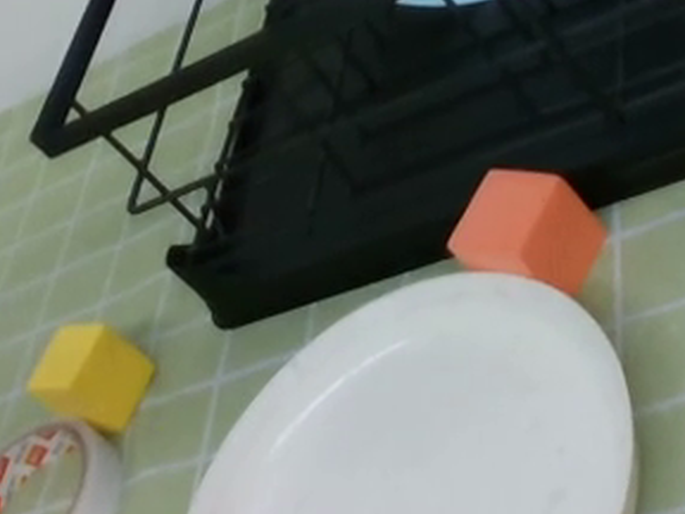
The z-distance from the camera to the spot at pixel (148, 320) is 26.9 in.
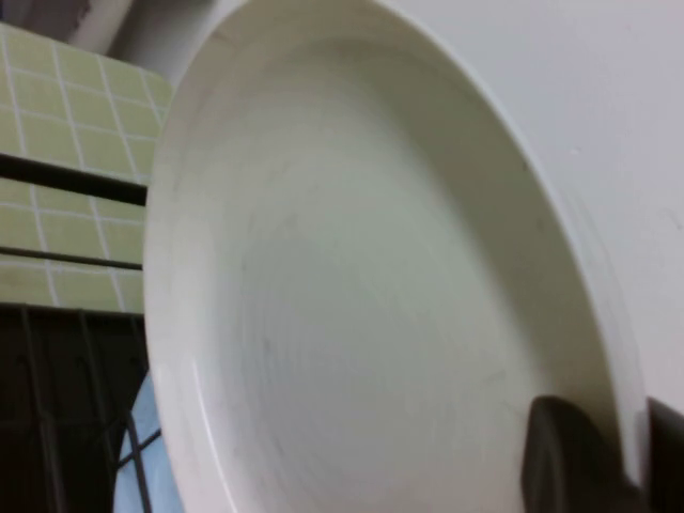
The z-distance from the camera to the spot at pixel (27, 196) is 15.8 in.
